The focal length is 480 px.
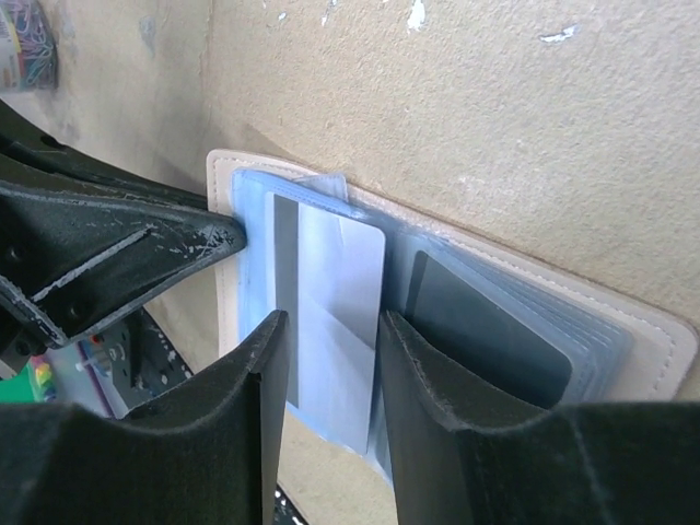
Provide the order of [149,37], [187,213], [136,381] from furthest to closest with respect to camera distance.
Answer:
[136,381], [149,37], [187,213]

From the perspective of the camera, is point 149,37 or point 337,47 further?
point 149,37

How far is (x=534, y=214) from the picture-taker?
0.366ft

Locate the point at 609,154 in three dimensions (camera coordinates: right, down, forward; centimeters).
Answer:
(5.3, -2.2, 9.7)

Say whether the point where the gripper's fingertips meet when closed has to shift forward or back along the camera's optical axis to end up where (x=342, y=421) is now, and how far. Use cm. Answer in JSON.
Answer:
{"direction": "forward", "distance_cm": 2.3}

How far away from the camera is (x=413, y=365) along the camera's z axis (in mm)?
97

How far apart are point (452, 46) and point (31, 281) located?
161 millimetres

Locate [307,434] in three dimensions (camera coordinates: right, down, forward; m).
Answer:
(-0.019, 0.078, 0.214)

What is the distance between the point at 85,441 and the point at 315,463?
20.0cm

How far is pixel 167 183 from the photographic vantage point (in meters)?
0.241

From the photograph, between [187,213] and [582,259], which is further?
[187,213]

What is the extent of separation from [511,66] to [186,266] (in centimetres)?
13.1

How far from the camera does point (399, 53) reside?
0.125m

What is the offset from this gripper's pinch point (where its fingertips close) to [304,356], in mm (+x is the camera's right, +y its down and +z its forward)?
(-12, 17, 28)

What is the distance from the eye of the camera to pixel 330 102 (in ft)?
0.482

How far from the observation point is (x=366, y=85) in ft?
0.443

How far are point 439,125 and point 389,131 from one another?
0.016 metres

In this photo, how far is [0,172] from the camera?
0.150m

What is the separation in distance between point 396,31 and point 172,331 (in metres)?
0.237

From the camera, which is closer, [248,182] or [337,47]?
[337,47]

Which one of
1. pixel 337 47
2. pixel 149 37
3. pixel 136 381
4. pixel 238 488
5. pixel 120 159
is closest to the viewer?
pixel 238 488

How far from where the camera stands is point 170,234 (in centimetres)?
17.3

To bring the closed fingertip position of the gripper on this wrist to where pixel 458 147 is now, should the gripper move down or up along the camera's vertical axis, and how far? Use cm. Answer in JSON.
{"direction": "up", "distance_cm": 4.7}

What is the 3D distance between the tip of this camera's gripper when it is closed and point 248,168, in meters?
0.064

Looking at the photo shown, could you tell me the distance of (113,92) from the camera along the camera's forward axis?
25.8cm

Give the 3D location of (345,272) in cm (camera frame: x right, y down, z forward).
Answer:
(-0.2, 0.3, 15.1)

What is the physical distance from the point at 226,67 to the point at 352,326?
0.109m
